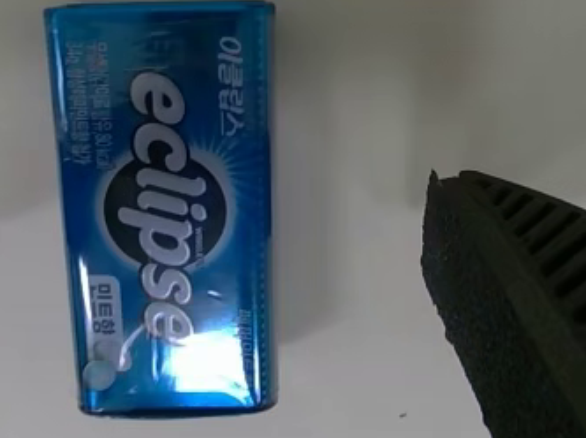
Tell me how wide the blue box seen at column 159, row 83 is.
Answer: Around 3.6cm across.
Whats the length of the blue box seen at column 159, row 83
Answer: It comes to about 7.5cm.
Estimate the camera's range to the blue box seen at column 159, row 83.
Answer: Depth: 11.6cm.
